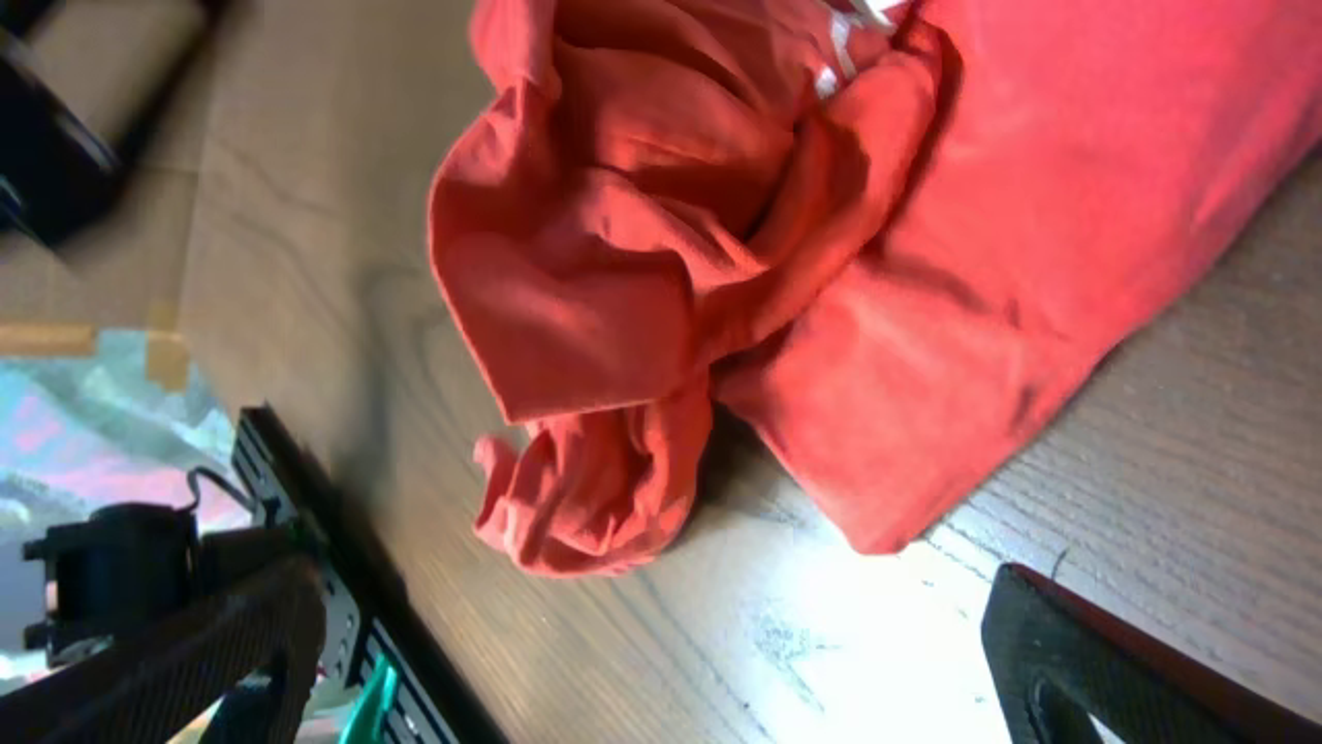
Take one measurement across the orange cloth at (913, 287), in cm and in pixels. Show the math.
True size ≈ 18.3 cm
Edges: (441, 287), (1186, 287)
Apparent size = 1186 − 441 = 745 px
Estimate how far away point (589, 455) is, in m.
0.226
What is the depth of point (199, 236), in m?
0.798
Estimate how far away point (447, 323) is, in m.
0.411
